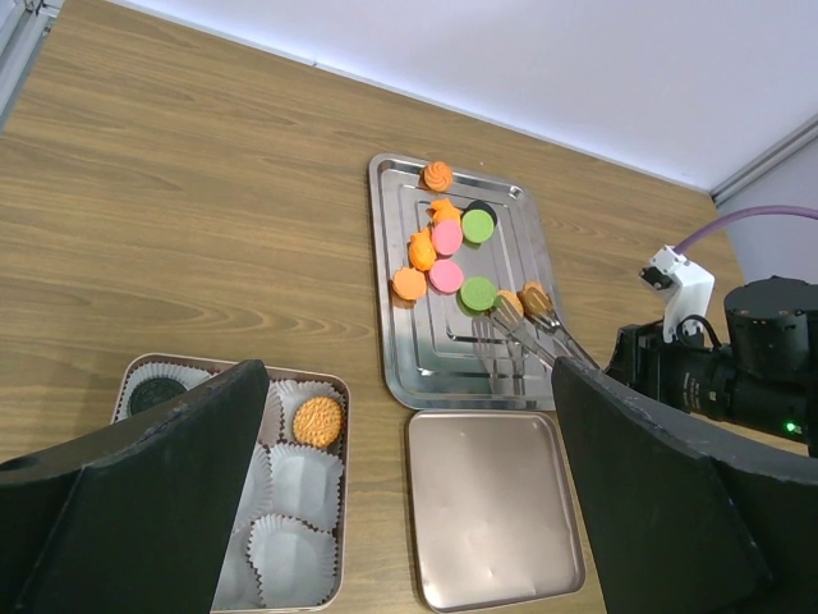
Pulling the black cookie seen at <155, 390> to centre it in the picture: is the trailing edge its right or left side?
Left.

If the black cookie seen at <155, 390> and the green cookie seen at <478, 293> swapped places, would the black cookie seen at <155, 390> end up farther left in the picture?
No.

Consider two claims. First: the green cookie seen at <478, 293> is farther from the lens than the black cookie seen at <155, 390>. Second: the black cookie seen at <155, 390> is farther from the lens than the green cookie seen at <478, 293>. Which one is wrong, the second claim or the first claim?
The second claim.

